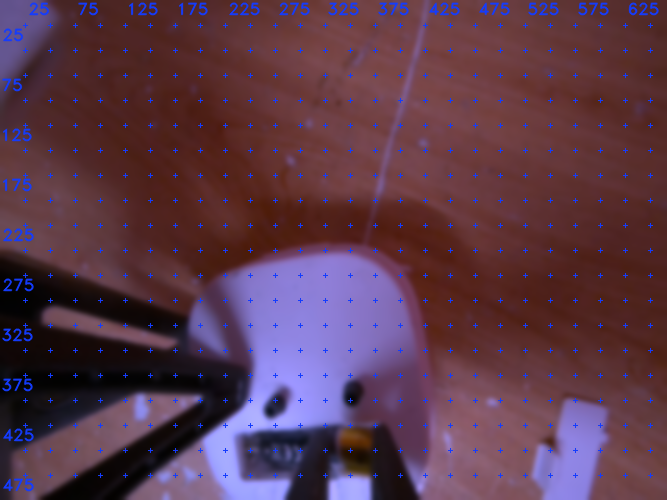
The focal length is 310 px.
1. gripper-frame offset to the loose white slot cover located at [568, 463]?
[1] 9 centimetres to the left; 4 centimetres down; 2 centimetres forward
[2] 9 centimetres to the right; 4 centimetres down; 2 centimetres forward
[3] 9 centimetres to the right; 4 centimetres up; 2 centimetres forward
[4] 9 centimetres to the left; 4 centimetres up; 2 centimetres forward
[2] 9 centimetres to the right; 4 centimetres down; 2 centimetres forward
